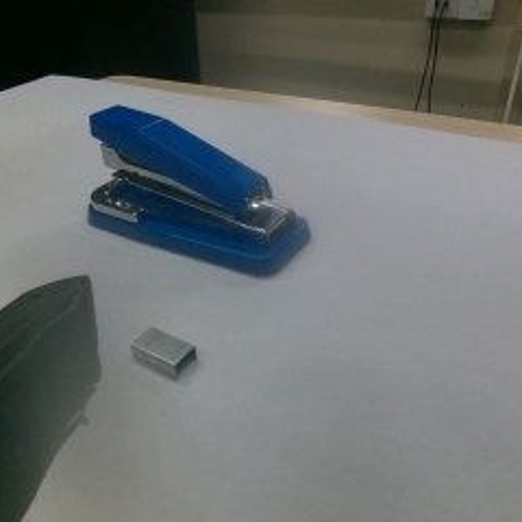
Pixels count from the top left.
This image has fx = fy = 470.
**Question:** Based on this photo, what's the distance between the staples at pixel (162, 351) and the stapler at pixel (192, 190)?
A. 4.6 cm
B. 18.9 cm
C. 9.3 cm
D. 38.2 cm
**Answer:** C

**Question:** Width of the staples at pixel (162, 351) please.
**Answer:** 1.4 cm

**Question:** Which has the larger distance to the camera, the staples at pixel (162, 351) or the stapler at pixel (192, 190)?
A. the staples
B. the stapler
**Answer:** B

